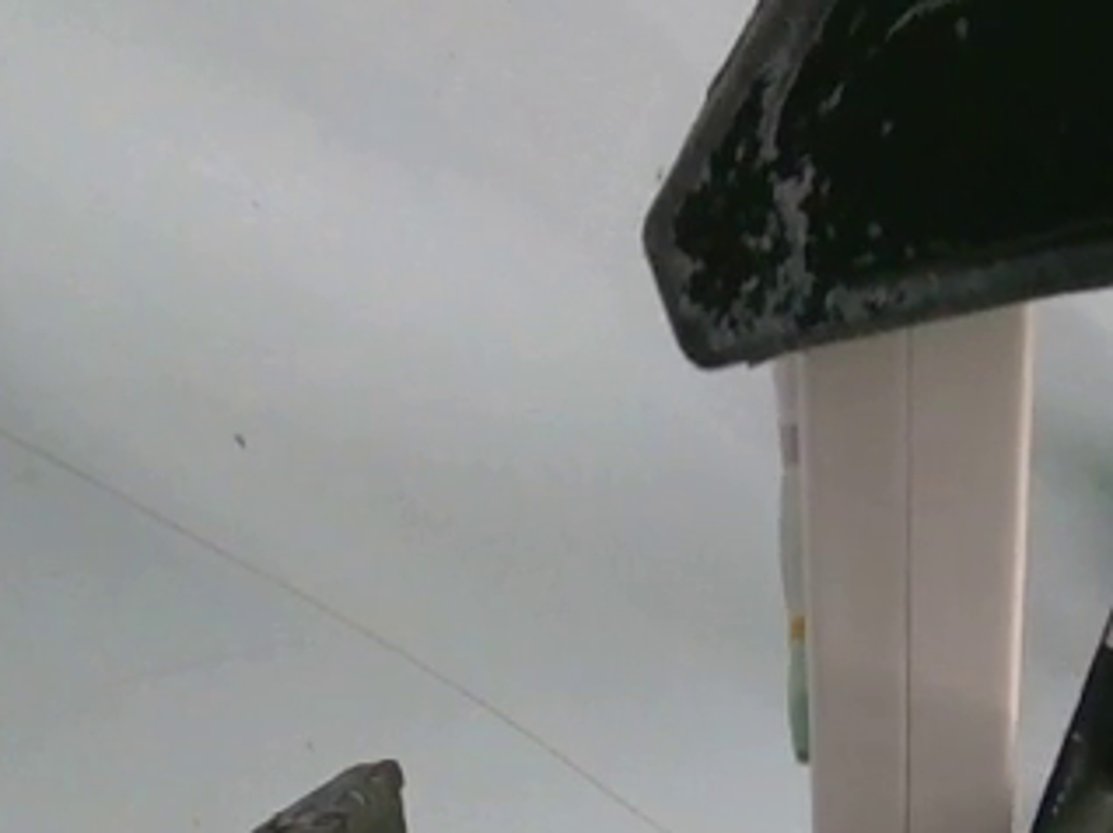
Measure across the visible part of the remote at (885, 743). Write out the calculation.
Physical span ~ 1.8 cm
Edge pixels: (813, 743), (1013, 743)
Span in pixels = 1013 - 813 = 200 px
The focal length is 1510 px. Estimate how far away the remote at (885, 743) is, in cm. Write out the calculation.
Distance from the camera = focal length * physical span / span in pixels = 1510 * 1.8 / 200 = 13.6 cm
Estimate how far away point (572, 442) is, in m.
0.375
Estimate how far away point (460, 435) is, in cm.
36.0
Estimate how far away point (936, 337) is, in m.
0.119
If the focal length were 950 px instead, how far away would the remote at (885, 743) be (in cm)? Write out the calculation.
Distance from the camera = focal length * physical span / span in pixels = 950 * 1.8 / 200 = 8.6 cm
